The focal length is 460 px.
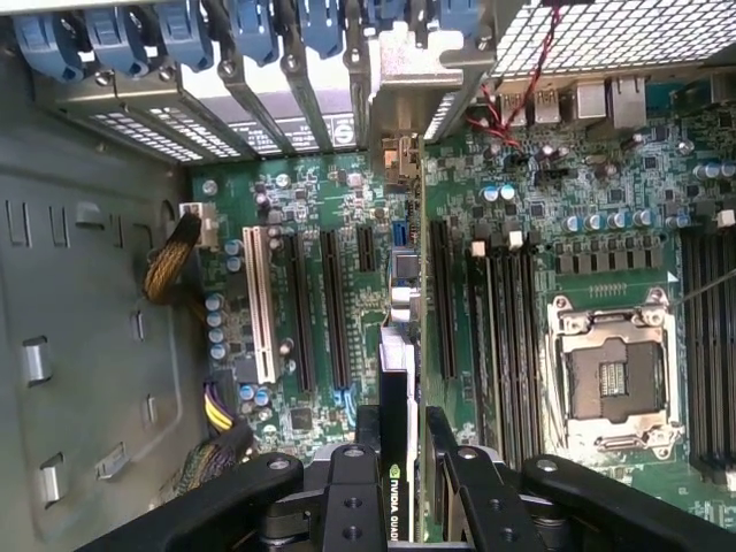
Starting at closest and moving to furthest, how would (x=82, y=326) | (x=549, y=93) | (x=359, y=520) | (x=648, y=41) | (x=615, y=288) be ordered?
1. (x=359, y=520)
2. (x=82, y=326)
3. (x=648, y=41)
4. (x=549, y=93)
5. (x=615, y=288)

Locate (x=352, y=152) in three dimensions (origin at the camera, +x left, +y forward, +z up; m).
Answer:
(0.009, 0.252, 0.071)

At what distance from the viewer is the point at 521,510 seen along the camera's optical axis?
84mm

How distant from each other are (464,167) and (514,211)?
0.123 ft

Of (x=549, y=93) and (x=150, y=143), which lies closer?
(x=150, y=143)

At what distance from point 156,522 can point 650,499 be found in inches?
3.77

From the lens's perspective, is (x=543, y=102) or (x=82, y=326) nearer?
(x=82, y=326)

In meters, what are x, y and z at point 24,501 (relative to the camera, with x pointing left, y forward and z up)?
(0.100, 0.131, -0.064)

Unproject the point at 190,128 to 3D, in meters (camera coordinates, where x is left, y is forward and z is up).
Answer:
(0.073, 0.185, 0.062)

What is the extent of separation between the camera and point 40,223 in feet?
0.477

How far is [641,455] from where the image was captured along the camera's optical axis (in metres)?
0.264

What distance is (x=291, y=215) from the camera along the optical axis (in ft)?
0.832

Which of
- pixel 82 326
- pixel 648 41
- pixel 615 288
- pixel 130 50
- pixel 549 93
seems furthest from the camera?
pixel 615 288

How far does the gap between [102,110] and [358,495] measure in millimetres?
149

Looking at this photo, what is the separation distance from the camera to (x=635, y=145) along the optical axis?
0.814ft

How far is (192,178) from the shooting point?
25.2 centimetres

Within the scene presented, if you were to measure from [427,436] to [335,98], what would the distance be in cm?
12.6

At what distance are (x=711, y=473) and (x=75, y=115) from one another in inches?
13.96

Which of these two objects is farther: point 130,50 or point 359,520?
point 130,50

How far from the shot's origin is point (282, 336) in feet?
0.846

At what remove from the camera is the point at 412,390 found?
149mm

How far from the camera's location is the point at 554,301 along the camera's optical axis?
10.15 inches

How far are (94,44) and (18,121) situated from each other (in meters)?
0.036
